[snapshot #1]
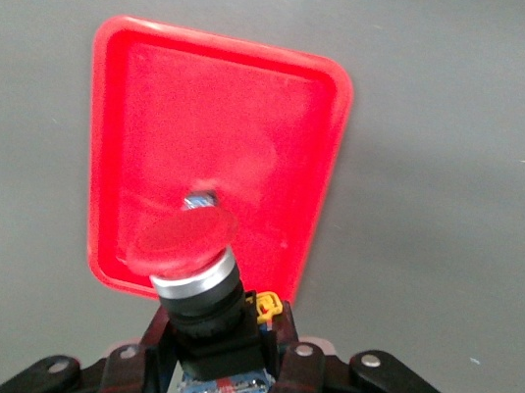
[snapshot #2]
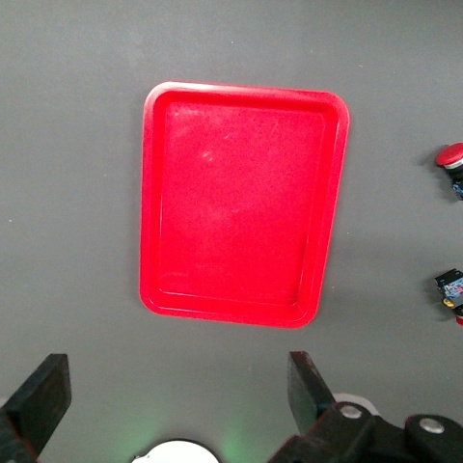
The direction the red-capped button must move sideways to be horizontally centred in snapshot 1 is right.
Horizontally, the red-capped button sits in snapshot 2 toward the right.
